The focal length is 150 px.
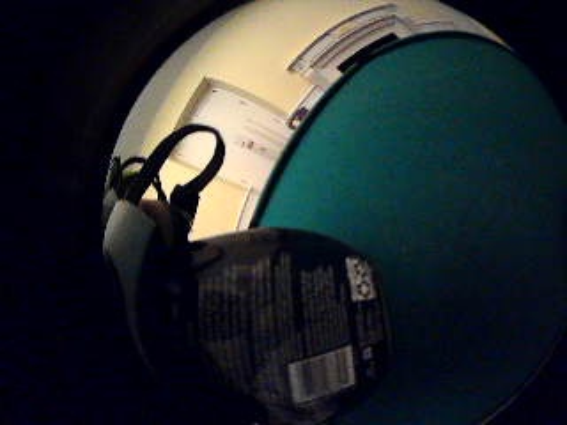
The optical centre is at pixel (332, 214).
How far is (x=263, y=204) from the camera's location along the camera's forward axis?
1.740 ft
